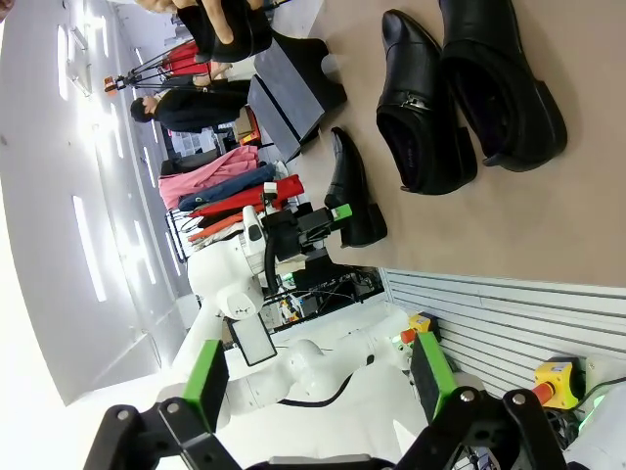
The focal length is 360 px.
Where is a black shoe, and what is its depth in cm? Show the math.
Location: (364, 229)
Endpoints: (326, 196), (366, 180)
Size in the image = √((366 - 326)² + (196 - 180)²) = 43 px
Physical size ≈ 9.4 cm
Distance = focal length · physical size / size in the image = 360 · 9.4 / 43 = 78.7 cm
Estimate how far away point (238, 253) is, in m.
0.663
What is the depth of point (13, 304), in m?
1.790
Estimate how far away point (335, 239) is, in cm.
111.8
